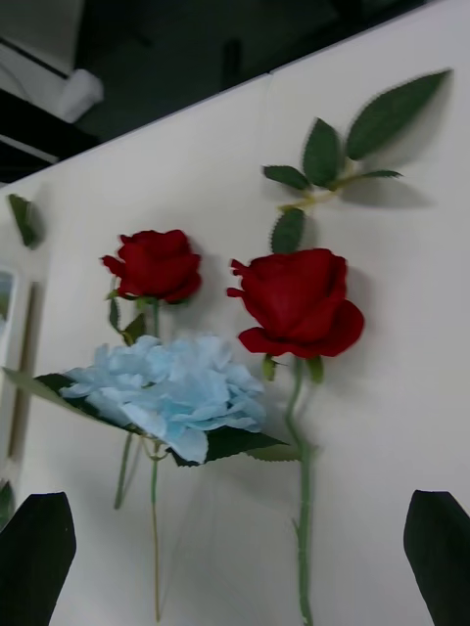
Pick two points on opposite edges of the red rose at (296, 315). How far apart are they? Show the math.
Actual span ≈ 6.9 cm
Endpoints: (288, 254), (302, 357)
Span in pixels = √((302 − 288)² + (357 − 254)²) = 104 px
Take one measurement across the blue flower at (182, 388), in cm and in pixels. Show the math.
Actual span ≈ 14.3 cm
Endpoints: (100, 347), (260, 427)
Span in pixels = √((260 − 100)² + (427 − 347)²) = 179 px
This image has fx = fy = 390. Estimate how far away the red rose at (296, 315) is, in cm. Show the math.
Depth = focal length × actual span ÷ span in pixels = 390 × 6.9 ÷ 104 = 25.9 cm
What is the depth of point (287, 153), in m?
0.321
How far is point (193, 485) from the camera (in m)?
0.355
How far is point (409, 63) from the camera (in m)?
0.260
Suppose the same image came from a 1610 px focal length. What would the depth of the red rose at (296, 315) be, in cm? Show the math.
Depth = focal length × actual span ÷ span in pixels = 1610 × 6.9 ÷ 104 = 106.8 cm
